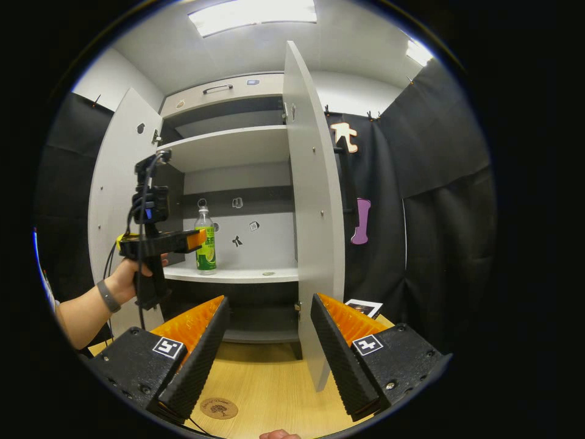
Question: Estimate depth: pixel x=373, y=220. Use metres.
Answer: Approximately 0.955 m.

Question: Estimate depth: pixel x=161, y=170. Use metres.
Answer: Approximately 0.517 m.

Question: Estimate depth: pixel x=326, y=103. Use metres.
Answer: Approximately 0.958 m.

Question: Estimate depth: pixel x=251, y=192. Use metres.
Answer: Approximately 0.723 m.

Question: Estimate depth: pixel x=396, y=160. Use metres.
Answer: Approximately 0.964 m.

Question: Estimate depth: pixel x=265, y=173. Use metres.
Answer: Approximately 0.727 m.

